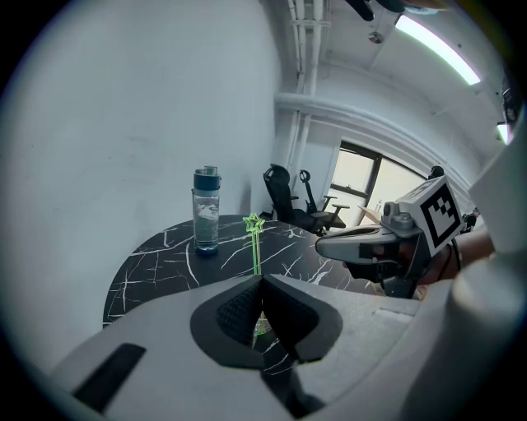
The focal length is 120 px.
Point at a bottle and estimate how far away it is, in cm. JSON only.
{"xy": [206, 191], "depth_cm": 28.9}
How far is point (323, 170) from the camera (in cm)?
198.5
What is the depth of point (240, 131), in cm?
94.7
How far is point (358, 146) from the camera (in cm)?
183.1
